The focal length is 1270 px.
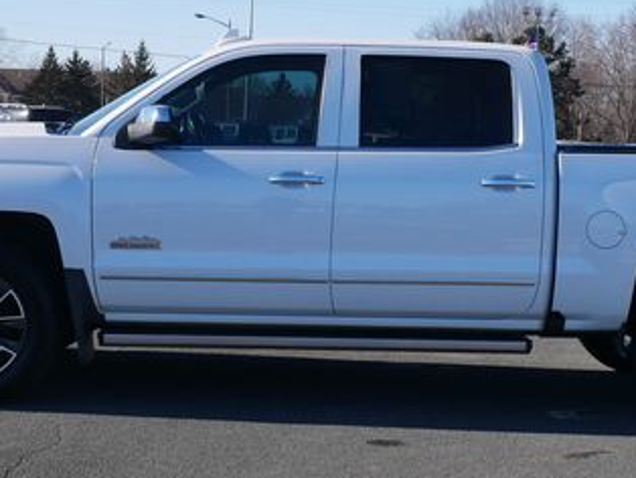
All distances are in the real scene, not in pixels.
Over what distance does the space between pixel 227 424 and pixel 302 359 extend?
2.04m

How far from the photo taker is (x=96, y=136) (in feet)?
23.0

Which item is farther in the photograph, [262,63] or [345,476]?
[262,63]

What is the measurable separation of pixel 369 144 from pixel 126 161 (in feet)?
4.35

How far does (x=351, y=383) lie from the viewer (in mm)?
8063

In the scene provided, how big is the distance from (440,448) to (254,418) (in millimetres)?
1130

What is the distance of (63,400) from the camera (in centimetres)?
737

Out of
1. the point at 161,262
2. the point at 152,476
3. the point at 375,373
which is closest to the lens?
the point at 152,476

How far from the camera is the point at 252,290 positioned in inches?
272

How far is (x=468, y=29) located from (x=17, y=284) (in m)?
66.1

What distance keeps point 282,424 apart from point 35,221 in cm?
176

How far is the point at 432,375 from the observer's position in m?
8.45

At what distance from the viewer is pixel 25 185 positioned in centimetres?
694

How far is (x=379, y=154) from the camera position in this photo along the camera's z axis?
22.7 ft

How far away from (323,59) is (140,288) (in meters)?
1.62

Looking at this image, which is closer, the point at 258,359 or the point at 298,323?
the point at 298,323

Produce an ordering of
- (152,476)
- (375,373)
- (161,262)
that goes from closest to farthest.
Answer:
(152,476), (161,262), (375,373)

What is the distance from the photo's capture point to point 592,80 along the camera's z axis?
75.9 metres

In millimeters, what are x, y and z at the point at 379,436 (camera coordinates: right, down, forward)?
(324, 1030, 6656)

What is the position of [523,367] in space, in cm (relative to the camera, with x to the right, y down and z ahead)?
(145, 90, 889)

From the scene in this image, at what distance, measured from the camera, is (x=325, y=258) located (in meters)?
6.87

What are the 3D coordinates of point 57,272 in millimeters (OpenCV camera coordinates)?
(-1450, 185, 7195)

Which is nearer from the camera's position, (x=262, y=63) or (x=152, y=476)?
(x=152, y=476)
